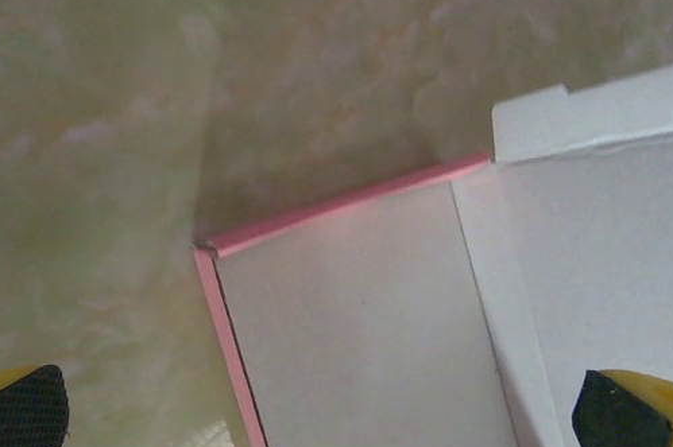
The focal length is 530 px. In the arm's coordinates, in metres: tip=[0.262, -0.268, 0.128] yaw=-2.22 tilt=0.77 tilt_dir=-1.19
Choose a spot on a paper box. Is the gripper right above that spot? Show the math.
Paper box: at (413, 323)
Spot straight below the gripper: (182, 309)
Gap right in the image ~ 0.106 m
Gap up in the image ~ -0.010 m
Image right, in the arm's axes = (cos(yaw), sin(yaw)) = (cos(-2.22), sin(-2.22)) = (-0.605, -0.797)
Image up, in the arm's axes = (-sin(yaw), cos(yaw)) = (0.797, -0.605)
Move = gap right * image right + gap up * image up = 0.106 * (-0.605, -0.797) + (-0.010) * (0.797, -0.605) = (-0.072, -0.078) m
Target = tip + move = (0.262, -0.268) + (-0.072, -0.078) = (0.190, -0.346) m
Distance to move = sqrt((-0.072)**2 + (-0.078)**2) = 0.106 m
Lined up (within 0.02 m)? 0.106 >= 0.02, so no
